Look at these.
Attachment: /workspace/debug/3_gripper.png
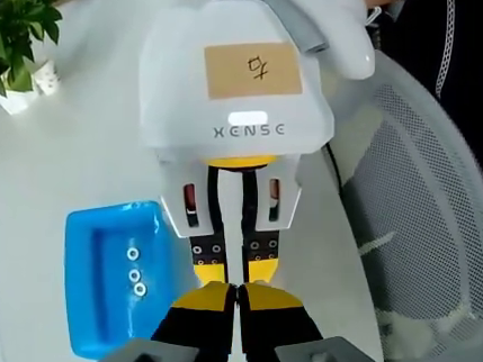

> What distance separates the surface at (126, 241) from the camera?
26.2 centimeters
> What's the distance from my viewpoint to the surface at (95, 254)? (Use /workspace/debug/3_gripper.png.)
24.9 centimeters
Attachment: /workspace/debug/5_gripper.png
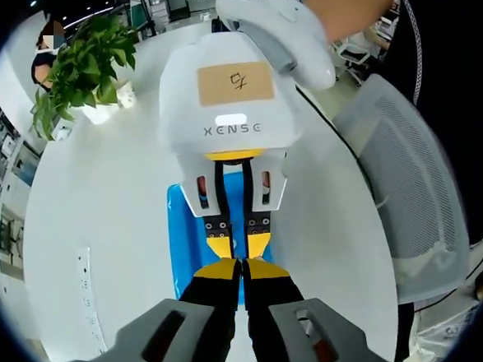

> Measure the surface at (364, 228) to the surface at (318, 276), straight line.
11.6 centimeters
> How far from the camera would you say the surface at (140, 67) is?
58.2 centimeters
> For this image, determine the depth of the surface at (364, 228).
23.6 centimeters
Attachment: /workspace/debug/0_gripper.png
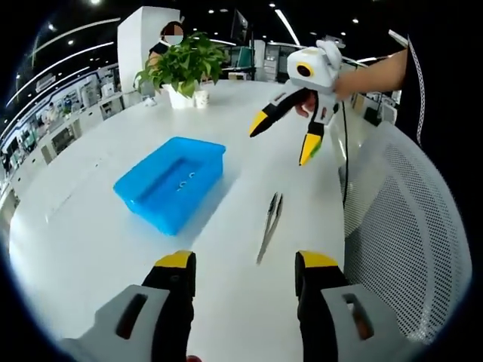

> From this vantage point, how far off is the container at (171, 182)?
26.5 centimeters
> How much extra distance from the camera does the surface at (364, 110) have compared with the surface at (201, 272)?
316.8 centimeters
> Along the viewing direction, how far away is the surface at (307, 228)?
21.0 centimeters
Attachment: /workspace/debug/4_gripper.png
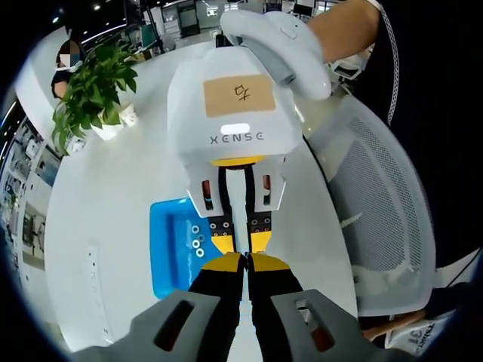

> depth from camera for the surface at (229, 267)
8.6 centimeters
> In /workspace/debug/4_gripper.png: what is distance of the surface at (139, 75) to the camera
73.2 centimeters
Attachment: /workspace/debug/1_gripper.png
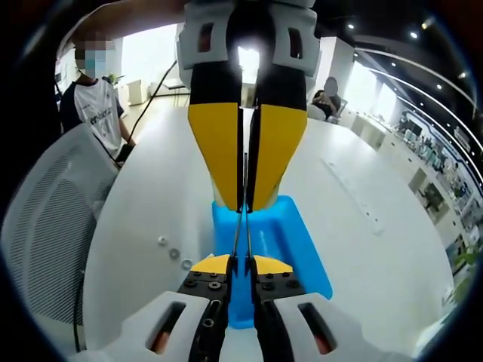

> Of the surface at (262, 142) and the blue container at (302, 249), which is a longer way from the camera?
the blue container at (302, 249)
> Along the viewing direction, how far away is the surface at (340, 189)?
36.7 centimeters
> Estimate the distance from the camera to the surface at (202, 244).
21.8 centimeters
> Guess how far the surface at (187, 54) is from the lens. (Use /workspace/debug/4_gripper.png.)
81.6 centimeters
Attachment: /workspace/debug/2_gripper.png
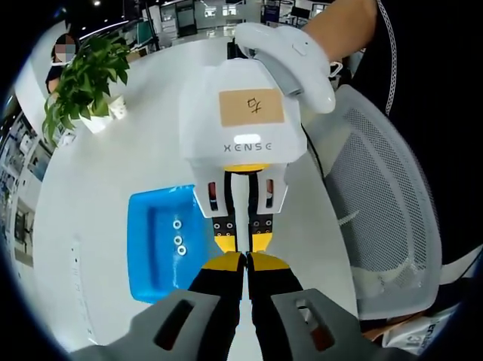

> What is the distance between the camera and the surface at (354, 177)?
25.4 centimeters
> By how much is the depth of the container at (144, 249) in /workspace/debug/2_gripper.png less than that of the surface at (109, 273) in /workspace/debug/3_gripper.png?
3.6 centimeters
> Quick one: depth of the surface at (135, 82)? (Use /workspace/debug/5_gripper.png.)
50.3 centimeters
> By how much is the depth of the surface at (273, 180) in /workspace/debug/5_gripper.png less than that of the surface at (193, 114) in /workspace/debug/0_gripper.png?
40.8 centimeters
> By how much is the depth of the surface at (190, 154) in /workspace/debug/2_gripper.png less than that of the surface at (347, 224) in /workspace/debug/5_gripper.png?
18.0 centimeters
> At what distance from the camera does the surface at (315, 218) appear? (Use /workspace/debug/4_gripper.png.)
27.6 centimeters
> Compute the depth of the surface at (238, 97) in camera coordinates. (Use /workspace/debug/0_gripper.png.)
77.5 centimeters
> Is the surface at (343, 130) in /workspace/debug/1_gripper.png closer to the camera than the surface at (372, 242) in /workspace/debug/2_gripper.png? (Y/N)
N
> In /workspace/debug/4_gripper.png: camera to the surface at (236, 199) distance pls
30.2 centimeters
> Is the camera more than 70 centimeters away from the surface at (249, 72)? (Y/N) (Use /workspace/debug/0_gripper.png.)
Y
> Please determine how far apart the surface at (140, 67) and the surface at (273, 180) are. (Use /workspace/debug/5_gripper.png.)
85.7 centimeters
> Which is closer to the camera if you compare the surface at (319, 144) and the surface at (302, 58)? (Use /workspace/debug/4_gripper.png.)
the surface at (302, 58)
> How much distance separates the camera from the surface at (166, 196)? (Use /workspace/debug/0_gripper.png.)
24.2 centimeters
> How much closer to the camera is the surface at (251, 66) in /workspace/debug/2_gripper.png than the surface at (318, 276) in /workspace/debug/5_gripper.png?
15.3 centimeters
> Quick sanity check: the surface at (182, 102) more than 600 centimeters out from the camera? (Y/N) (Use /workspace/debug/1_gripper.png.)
N
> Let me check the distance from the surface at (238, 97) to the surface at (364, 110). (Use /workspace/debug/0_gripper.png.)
465.7 centimeters
